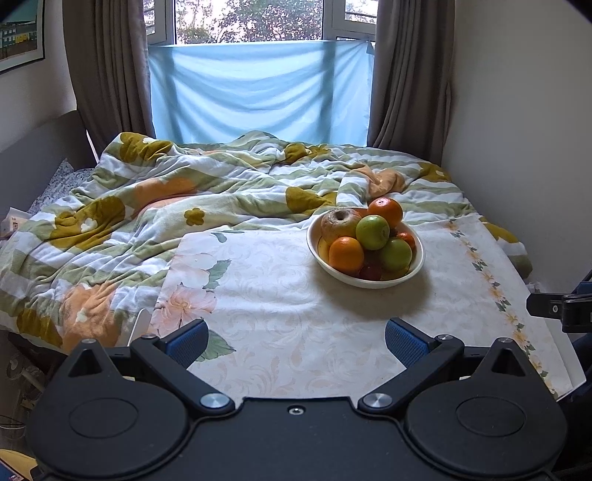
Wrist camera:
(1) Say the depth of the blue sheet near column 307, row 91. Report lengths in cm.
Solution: 136.5 centimetres
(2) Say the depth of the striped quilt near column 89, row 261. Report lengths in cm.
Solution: 67.9 centimetres
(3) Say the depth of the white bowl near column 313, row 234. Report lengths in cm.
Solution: 45.5 centimetres
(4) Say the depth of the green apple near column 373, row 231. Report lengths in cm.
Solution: 38.2 centimetres
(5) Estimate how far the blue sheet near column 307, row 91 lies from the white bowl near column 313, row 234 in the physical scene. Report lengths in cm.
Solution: 128.9 centimetres
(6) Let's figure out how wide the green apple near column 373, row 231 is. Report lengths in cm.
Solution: 5.1 centimetres
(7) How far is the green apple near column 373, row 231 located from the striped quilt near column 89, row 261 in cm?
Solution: 80.7 centimetres
